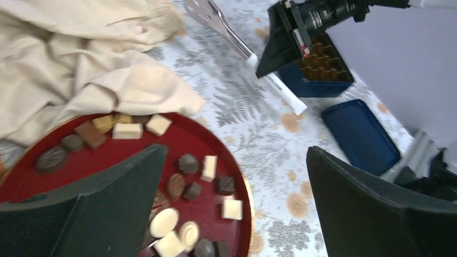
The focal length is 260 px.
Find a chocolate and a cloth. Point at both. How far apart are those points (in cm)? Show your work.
Chocolate: pixel (51, 161), depth ~ 30.5 cm
Cloth: pixel (74, 21), depth ~ 37.9 cm
Gap in the image plane ~ 19.6 cm
Depth gap = 37.9 - 30.5 = 7.4 cm
Total distance = sqrt(gap in the image plane**2 + depth gap**2) = sqrt(19.6**2 + 7.4**2) = 21.0 cm
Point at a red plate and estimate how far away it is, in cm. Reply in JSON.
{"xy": [187, 137], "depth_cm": 41.1}
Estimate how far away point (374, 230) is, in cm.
7.6
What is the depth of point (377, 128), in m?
0.662
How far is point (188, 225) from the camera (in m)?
0.336
